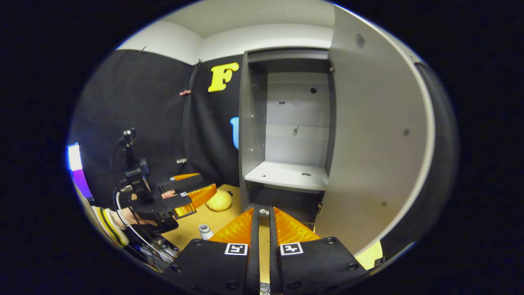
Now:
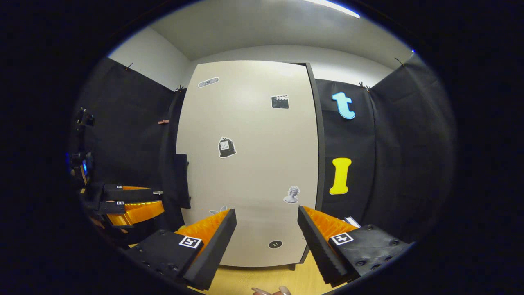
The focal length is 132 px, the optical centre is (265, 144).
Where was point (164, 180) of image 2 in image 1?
[189, 149]
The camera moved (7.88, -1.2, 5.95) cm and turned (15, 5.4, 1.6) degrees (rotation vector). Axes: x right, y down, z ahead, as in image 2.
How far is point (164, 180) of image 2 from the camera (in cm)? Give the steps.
In image 1: (189, 149)
Lens distortion: too large to triangulate
Estimated depth ≈ 80.5 cm
